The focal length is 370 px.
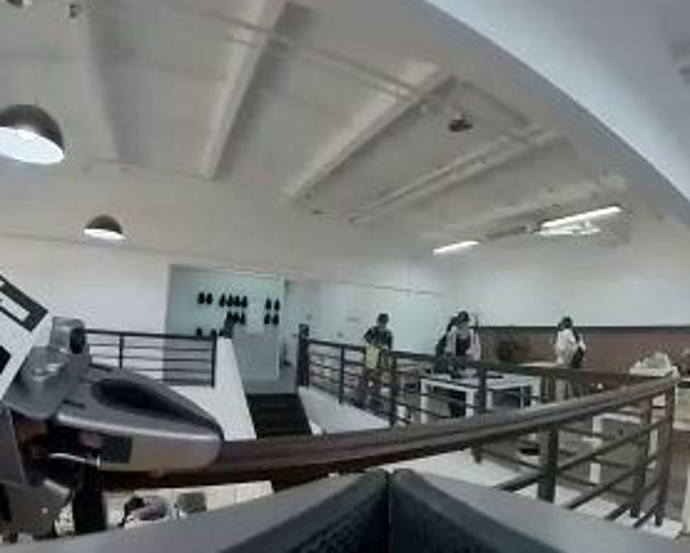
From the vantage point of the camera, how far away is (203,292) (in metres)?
6.554

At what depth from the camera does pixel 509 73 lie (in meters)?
1.115

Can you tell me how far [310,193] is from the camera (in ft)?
20.191

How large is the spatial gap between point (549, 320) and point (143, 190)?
271.30 inches

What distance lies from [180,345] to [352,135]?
14.324 feet

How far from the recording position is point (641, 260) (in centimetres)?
426.7

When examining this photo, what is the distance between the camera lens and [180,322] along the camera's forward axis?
20.889 feet

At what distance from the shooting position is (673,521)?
4.908 ft

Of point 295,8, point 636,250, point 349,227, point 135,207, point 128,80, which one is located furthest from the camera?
point 349,227

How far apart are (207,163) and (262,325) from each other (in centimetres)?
296.5

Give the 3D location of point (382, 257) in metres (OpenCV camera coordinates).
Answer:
(0.695, -0.355, 7.030)

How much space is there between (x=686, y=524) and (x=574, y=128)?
2377 millimetres

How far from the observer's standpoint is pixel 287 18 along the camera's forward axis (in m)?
2.775

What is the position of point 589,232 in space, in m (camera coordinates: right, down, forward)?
(3.270, -0.627, 4.437)

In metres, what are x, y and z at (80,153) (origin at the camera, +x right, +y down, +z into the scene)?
(-3.995, -1.861, 5.078)

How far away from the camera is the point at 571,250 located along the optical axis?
518.5cm

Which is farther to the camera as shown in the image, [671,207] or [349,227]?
[349,227]

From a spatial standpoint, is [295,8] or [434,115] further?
[434,115]

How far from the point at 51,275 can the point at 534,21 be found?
6.729m

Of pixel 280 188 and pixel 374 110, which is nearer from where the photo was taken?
pixel 374 110

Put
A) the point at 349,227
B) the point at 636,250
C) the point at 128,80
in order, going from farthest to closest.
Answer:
the point at 349,227 > the point at 636,250 > the point at 128,80

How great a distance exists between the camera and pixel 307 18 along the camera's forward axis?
2.748 meters

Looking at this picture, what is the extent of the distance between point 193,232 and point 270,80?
10.654 feet
